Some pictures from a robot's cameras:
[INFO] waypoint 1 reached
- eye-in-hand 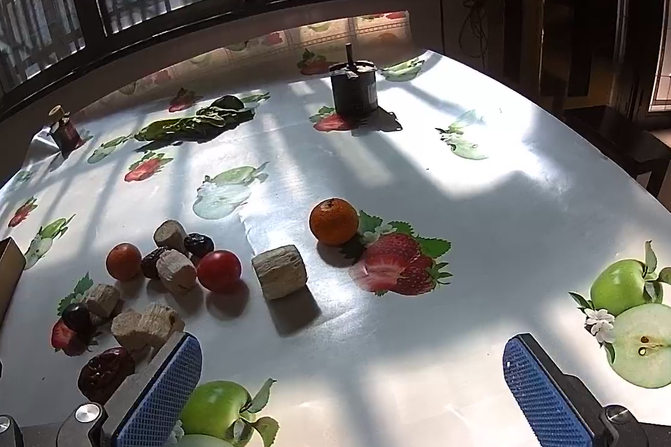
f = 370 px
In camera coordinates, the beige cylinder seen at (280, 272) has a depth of 213 mm.
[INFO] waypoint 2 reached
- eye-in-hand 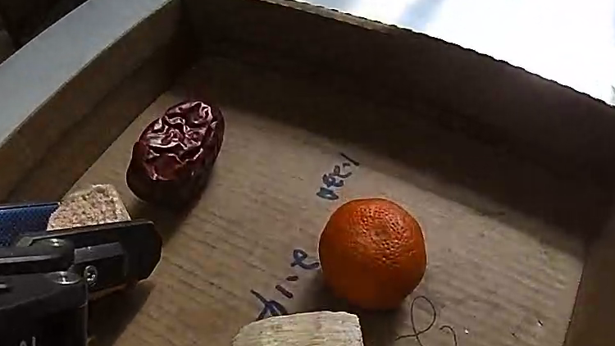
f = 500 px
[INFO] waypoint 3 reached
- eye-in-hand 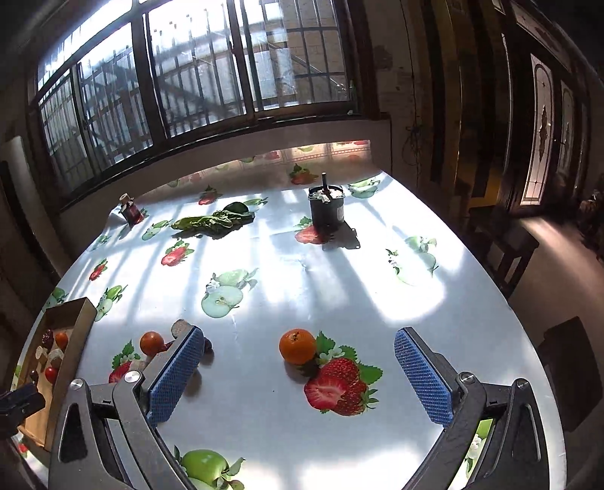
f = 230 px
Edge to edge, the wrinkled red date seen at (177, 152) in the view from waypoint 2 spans 28 mm.
